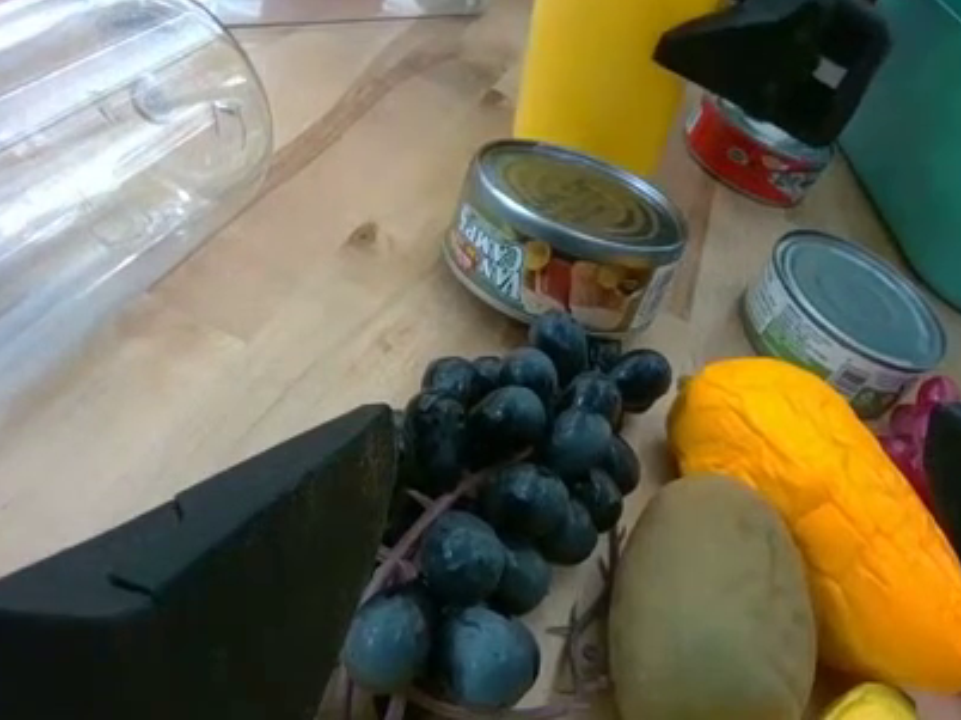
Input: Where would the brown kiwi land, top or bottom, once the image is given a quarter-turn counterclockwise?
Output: top
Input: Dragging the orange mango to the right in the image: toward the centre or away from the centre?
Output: away from the centre
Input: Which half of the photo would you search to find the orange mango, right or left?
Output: right
